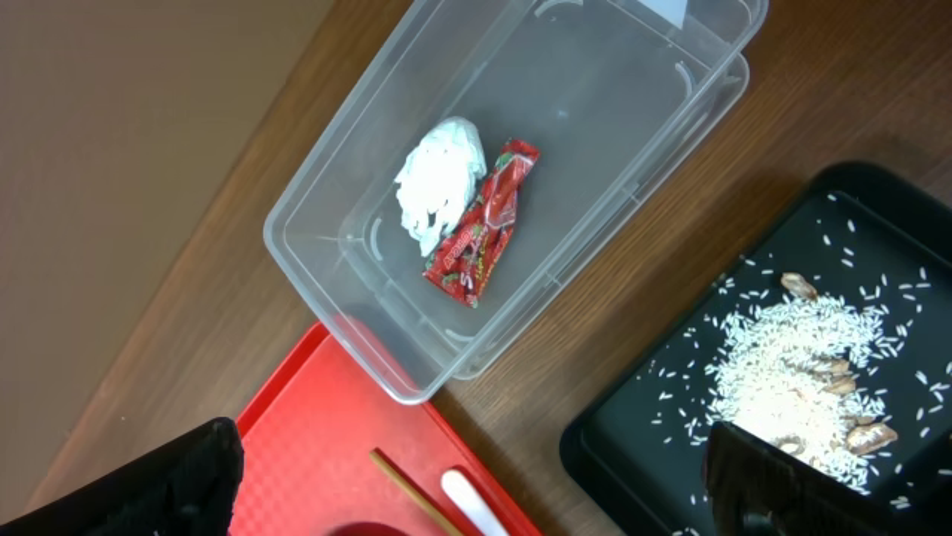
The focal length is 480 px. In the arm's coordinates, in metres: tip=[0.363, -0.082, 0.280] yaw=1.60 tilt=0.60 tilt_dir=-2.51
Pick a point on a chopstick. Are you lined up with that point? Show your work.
Chopstick: at (427, 506)
Where the gripper would land if it went straight down: (611, 334)
Error right in the image ≈ -0.153 m
Error up in the image ≈ -0.153 m
Image right, in the arm's axes = (cos(yaw), sin(yaw)) = (cos(1.60), sin(1.60)) = (-0.029, 1.000)
Image up, in the arm's axes = (-sin(yaw), cos(yaw)) = (-1.000, -0.029)
Move = error right × image right + error up × image up = -0.153 × (-0.029, 1.000) + (-0.153) × (-1.000, -0.029) = (0.157, -0.149) m
Goal = tip + move = (0.363, -0.082) + (0.157, -0.149) = (0.520, -0.231) m
Length of the move = √(0.157² + (-0.149)²) = 0.216 m
Lined up (within 0.02 m)? 0.216 ≥ 0.02, so no
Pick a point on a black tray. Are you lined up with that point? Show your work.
Black tray: at (635, 471)
Where the gripper would land if it went straight down: (611, 334)
Error right in the image ≈ 0.016 m
Error up in the image ≈ -0.101 m
Image right, in the arm's axes = (cos(yaw), sin(yaw)) = (cos(1.60), sin(1.60)) = (-0.029, 1.000)
Image up, in the arm's axes = (-sin(yaw), cos(yaw)) = (-1.000, -0.029)
Move = error right × image right + error up × image up = 0.016 × (-0.029, 1.000) + (-0.101) × (-1.000, -0.029) = (0.101, 0.019) m
Goal = tip + move = (0.363, -0.082) + (0.101, 0.019) = (0.464, -0.063) m
Length of the move = √(0.101² + 0.019²) = 0.103 m
Lined up (within 0.02 m)? 0.103 ≥ 0.02, so no
